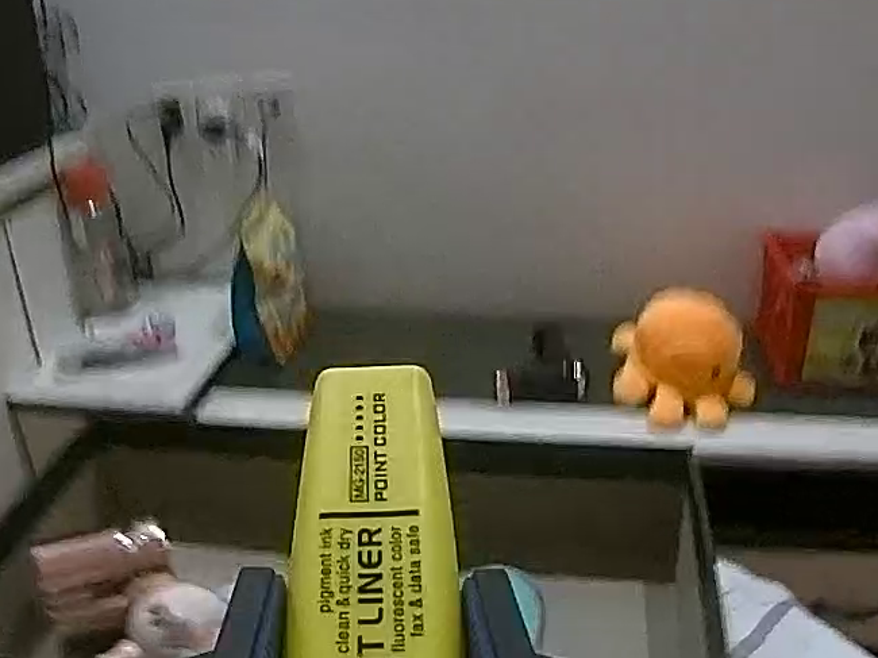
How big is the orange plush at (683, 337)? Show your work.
Real span ~ 16.1 cm
Edge pixels: (683, 289), (683, 419)
Span in pixels = 419 - 289 = 130 px
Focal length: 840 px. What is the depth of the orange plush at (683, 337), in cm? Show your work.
Distance from the camera = focal length * real span / span in pixels = 840 * 16.1 / 130 = 104.0 cm
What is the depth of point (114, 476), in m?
0.384
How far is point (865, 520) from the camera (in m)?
0.928
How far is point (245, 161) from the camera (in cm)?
126.0
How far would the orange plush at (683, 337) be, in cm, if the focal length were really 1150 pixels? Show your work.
Distance from the camera = focal length * real span / span in pixels = 1150 * 16.1 / 130 = 142.4 cm
